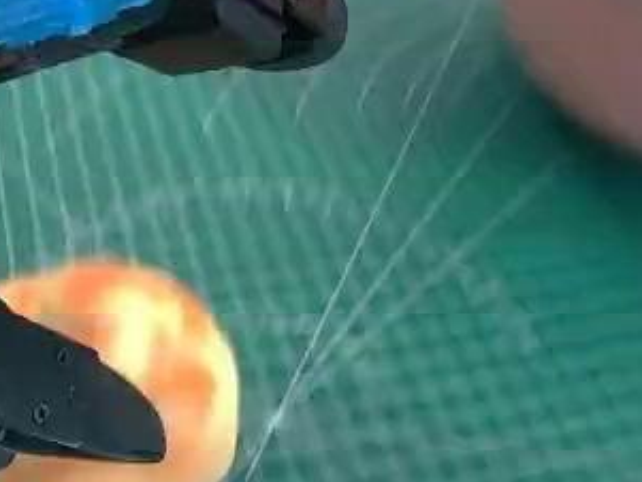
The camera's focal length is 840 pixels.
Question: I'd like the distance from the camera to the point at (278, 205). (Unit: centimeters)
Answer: around 28.5 centimeters

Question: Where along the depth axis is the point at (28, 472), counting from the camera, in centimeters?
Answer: around 16.5 centimeters

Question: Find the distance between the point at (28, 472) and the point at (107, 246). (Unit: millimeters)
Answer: around 106 millimeters

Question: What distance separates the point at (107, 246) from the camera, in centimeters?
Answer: around 26.0 centimeters

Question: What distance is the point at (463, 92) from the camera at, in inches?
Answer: around 13.3 inches

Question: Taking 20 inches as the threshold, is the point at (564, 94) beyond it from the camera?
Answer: no

